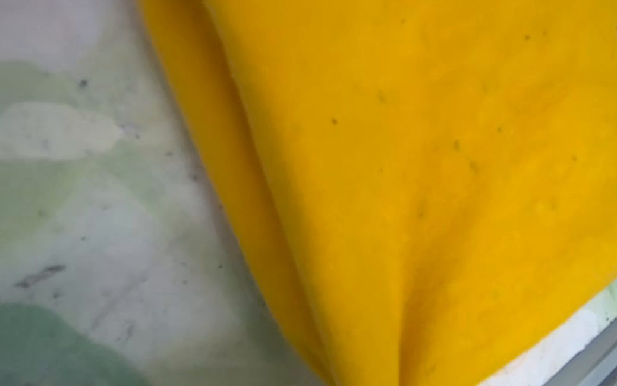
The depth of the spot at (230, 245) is 94 mm.
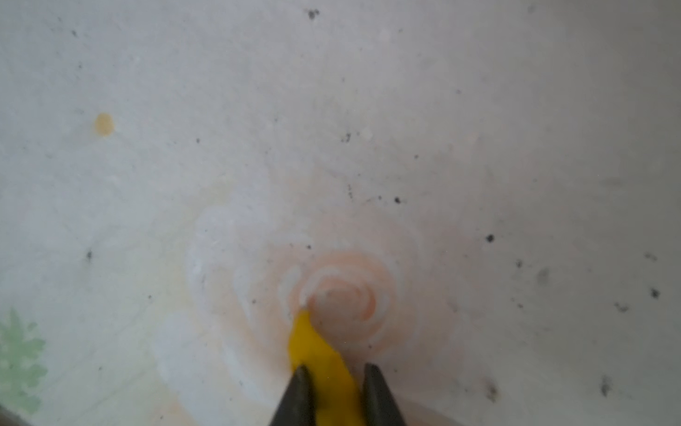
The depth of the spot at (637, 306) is 96 mm.
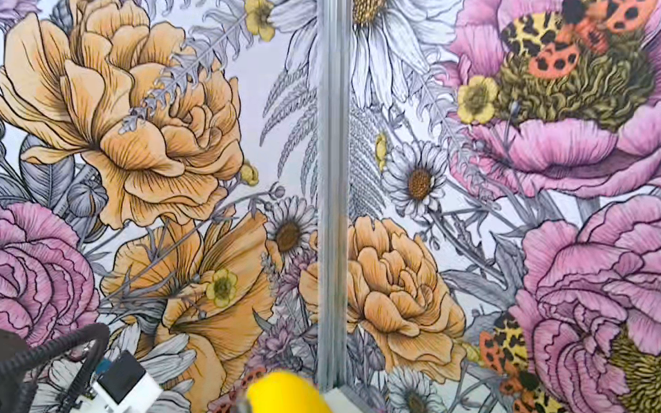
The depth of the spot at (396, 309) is 830 mm.
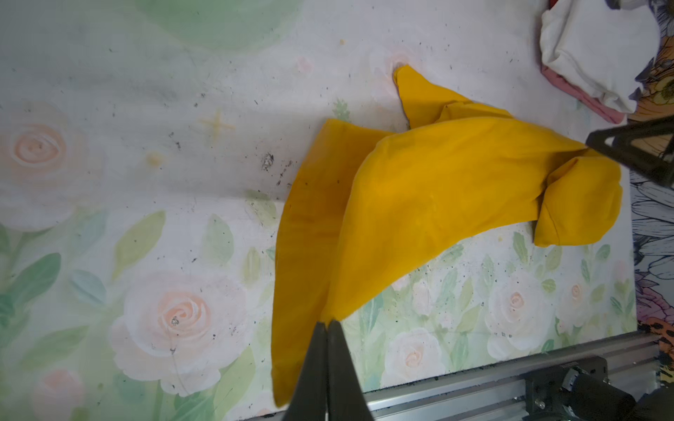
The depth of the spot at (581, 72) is 398 mm.
